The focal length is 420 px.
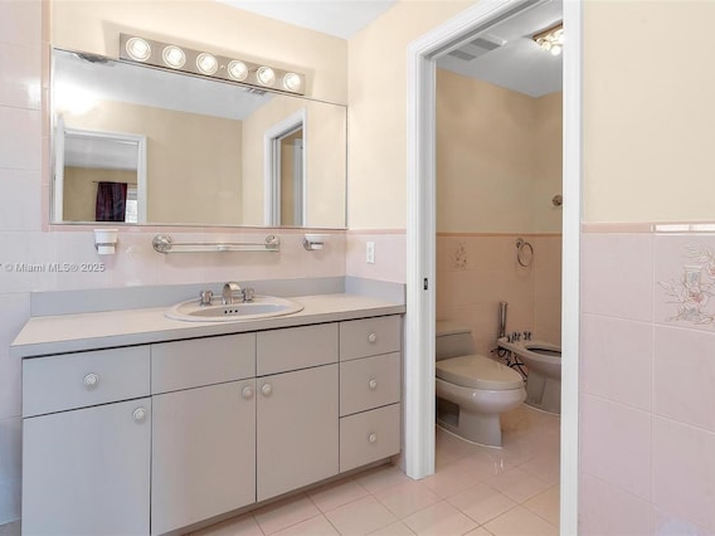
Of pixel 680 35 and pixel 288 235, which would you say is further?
pixel 288 235

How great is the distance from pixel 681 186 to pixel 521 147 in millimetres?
2335

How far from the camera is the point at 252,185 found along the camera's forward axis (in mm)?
2177

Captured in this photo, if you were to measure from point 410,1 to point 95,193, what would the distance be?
66.0 inches

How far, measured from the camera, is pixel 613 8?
3.95ft

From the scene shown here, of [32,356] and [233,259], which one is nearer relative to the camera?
[32,356]

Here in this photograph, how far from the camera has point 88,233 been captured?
1765 millimetres

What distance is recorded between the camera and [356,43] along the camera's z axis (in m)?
2.35

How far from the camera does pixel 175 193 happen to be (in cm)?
198

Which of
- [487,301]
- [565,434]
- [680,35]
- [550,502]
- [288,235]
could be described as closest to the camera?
[680,35]

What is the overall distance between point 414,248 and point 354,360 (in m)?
0.59

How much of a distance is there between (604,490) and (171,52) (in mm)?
2427

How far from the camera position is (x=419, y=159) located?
6.37 ft

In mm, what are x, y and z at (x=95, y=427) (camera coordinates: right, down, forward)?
(-859, 520, 1341)

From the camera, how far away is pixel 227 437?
1.57m

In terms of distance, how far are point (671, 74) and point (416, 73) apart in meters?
1.06

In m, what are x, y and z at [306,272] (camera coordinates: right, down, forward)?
(-0.29, 0.02, 2.32)

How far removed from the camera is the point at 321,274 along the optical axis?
238 centimetres

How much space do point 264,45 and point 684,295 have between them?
7.01 feet

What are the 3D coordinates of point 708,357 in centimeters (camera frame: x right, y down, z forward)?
(86, 22, 105)

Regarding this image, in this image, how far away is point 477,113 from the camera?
2982 mm

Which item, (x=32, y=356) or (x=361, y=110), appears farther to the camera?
(x=361, y=110)

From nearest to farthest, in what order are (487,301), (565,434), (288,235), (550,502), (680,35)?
1. (680,35)
2. (565,434)
3. (550,502)
4. (288,235)
5. (487,301)
